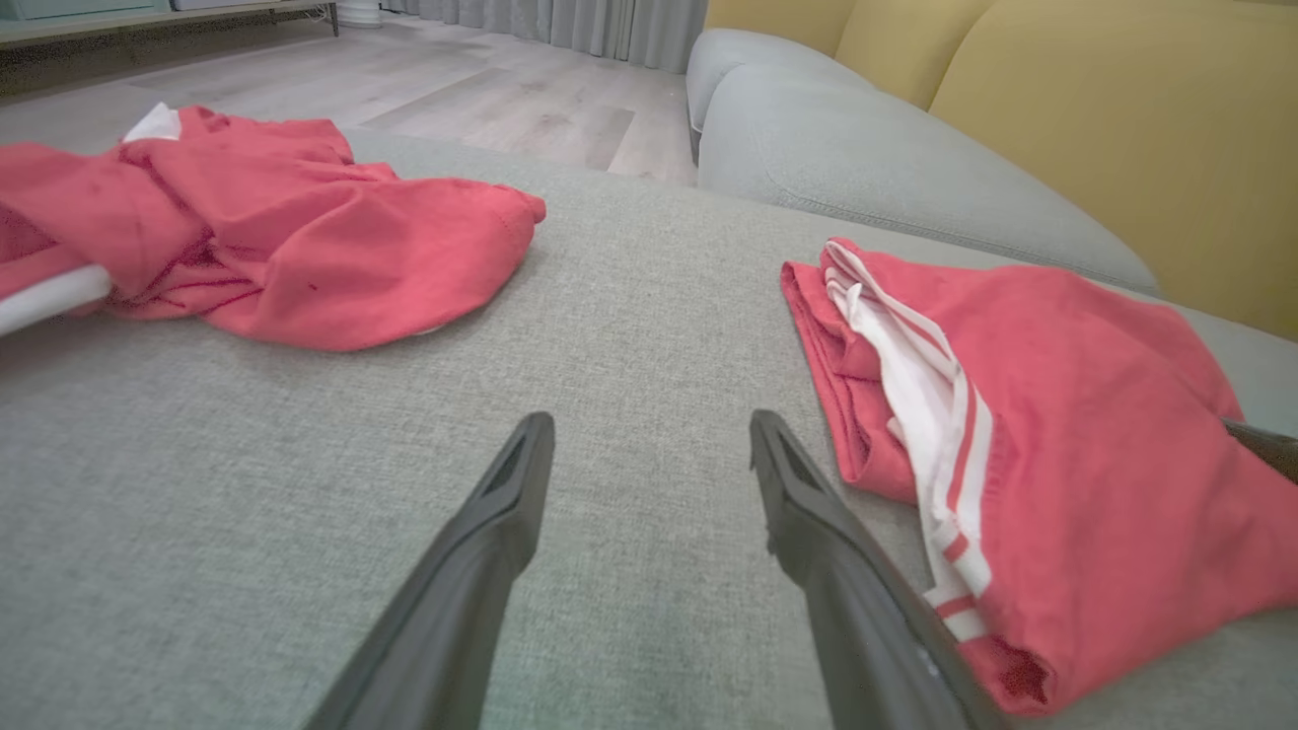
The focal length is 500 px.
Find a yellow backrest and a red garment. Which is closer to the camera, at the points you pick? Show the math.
Yellow backrest: pixel (1129, 94), depth ≈ 75.7 cm
Red garment: pixel (1106, 518), depth ≈ 14.1 cm
Compare the depths: 14.1 < 75.7
Answer: red garment
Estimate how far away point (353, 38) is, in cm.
229.6
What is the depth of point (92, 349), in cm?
15.5
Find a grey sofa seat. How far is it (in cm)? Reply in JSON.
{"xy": [822, 148], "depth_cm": 64.4}
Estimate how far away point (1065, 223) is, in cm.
60.8
